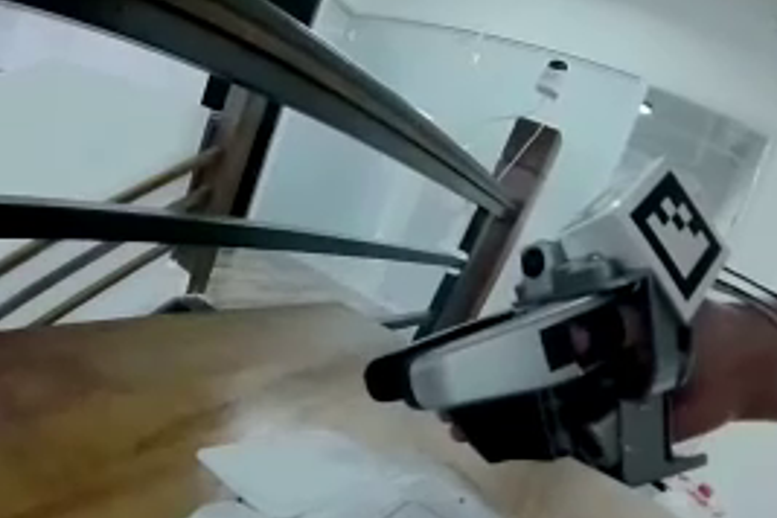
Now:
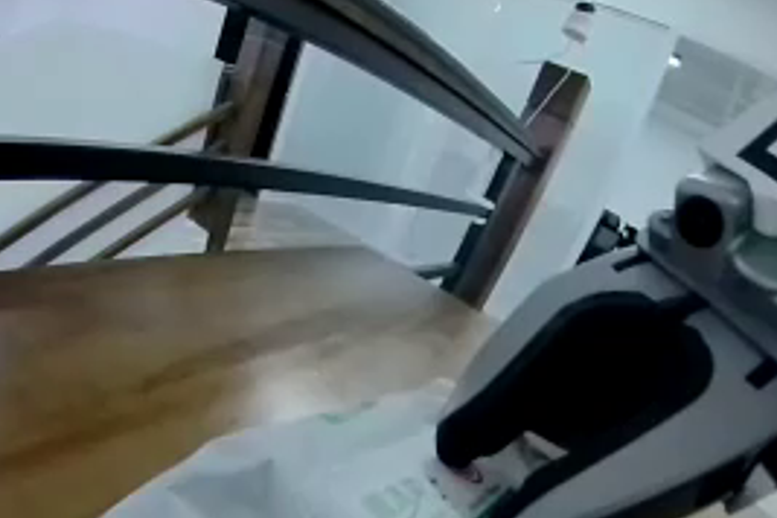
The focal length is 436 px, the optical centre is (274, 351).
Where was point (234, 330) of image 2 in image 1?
[219, 392]
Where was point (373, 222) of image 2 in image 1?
[351, 275]
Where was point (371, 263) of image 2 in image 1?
[346, 319]
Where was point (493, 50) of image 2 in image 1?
[467, 109]
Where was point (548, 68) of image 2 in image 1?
[521, 123]
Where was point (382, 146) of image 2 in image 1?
[359, 201]
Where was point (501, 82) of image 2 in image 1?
[474, 141]
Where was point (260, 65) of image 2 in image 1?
[244, 115]
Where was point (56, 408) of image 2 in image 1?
[57, 471]
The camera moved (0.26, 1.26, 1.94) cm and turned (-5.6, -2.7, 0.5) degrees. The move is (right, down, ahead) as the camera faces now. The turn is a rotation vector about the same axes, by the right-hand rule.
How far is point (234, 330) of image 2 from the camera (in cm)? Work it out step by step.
In image 1: (219, 392)
Lens distortion: small
Corrected for the turn = (219, 392) rotated by (5.6, 2.7, -0.5) degrees = (240, 350)
Shift in y = 350 - 330 = 20 px
Pixels from centre = 350 - 351 = -1 px
Depth = (focal length · move down - pixels from centre · move ahead) / shift = (436 · 1.26 - (-1) · 1.94) / 20 = (549.36 - (-1.94)) / 20 = 551.3 / 20 = 27.6 cm
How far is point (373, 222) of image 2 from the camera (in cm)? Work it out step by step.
In image 1: (351, 275)
Lens distortion: small
Corrected for the turn = (351, 275) rotated by (5.6, 2.7, -0.5) degrees = (374, 228)
Shift in y = 228 - 222 = 6 px, too small to triangulate
Estimated depth ≈ 376.6 cm
